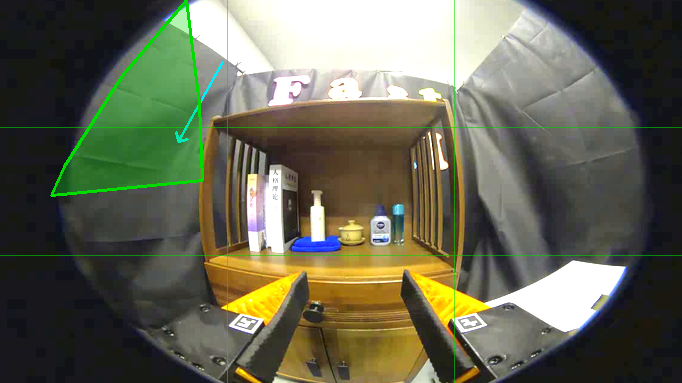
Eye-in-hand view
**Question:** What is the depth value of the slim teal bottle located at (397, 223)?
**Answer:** approximately 22.8 in

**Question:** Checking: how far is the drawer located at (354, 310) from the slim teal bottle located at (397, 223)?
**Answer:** approximately 13.4 in

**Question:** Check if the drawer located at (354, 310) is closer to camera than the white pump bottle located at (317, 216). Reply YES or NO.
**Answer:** YES

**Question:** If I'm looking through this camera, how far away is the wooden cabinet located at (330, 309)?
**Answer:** approximately 12.5 in

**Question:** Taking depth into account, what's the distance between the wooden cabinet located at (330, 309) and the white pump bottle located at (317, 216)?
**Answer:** approximately 12.9 in

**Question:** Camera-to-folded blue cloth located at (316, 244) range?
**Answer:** approximately 20.8 in

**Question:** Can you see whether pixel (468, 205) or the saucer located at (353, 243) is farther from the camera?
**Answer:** pixel (468, 205)

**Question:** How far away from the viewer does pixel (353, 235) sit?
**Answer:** approximately 23.0 in

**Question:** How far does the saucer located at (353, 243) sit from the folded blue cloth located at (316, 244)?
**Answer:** approximately 4.7 in

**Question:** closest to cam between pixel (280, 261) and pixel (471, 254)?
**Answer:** pixel (280, 261)

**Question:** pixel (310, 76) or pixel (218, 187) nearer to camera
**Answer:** pixel (218, 187)

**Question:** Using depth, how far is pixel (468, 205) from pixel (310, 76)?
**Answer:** approximately 65.1 in

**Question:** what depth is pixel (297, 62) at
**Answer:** approximately 91.3 in

